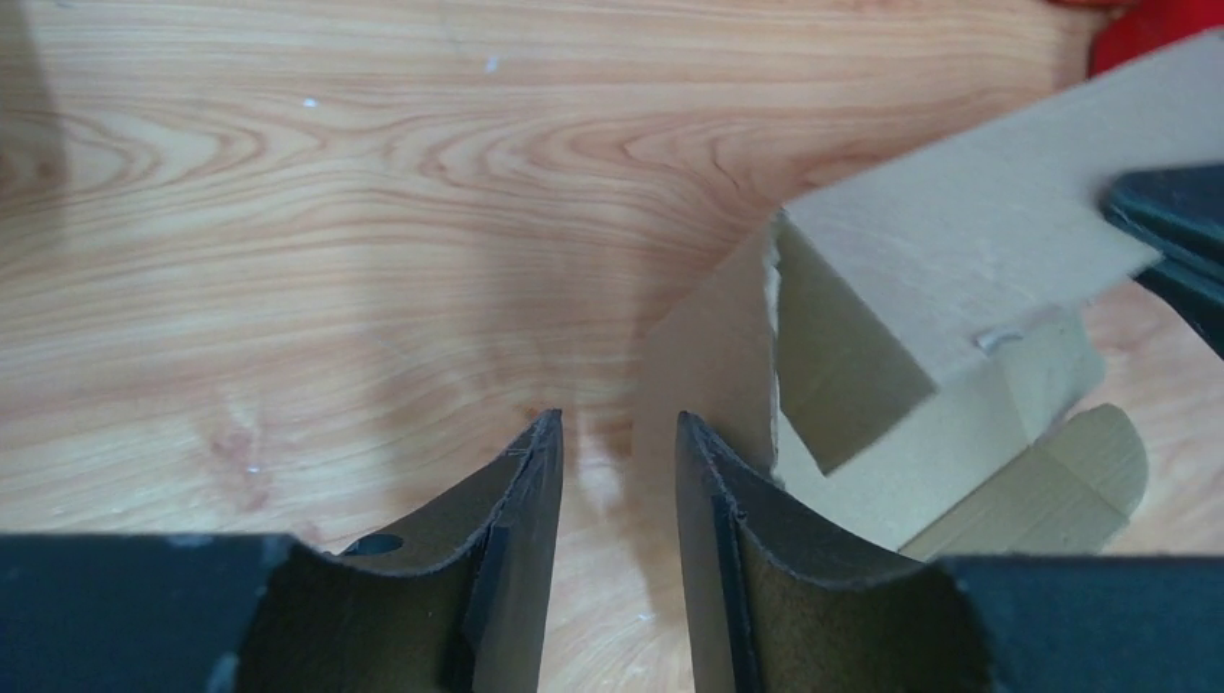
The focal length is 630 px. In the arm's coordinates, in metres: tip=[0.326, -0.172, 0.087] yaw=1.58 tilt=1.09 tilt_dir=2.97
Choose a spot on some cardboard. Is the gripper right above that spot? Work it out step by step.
Cardboard: at (873, 350)
Spot straight below the gripper: (544, 435)
Offset right in the picture ≈ 0.037 m
Offset up in the picture ≈ 0.014 m
Picture right, in the arm's axes = (cos(yaw), sin(yaw)) = (cos(1.58), sin(1.58)) = (-0.009, 1.000)
Picture up, in the arm's axes = (-sin(yaw), cos(yaw)) = (-1.000, -0.009)
Move = offset right × picture right + offset up × picture up = 0.037 × (-0.009, 1.000) + 0.014 × (-1.000, -0.009) = (-0.014, 0.037) m
New position = tip + move = (0.326, -0.172) + (-0.014, 0.037) = (0.312, -0.135) m
Distance to move = √((-0.014)² + 0.037²) = 0.040 m
Lined up (within 0.02 m)? 0.040 ≥ 0.02, so no
